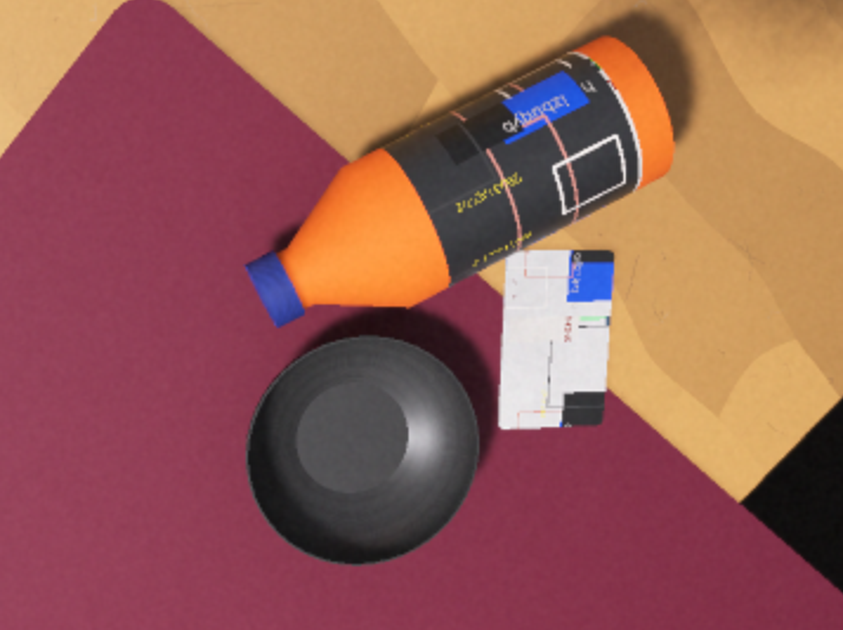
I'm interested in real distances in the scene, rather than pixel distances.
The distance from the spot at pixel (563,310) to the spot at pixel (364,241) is 13 centimeters.
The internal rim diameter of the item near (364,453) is 10 centimeters.
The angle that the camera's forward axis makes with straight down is 17 deg.
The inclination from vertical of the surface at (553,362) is 90 deg.
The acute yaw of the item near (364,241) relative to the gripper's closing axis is 25 deg.
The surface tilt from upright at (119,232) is 90 deg.
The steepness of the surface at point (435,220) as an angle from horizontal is 2 deg.
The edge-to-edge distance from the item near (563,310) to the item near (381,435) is 3 centimeters.
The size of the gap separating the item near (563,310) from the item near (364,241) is 2 centimeters.
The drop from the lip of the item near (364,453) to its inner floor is 3 centimeters.
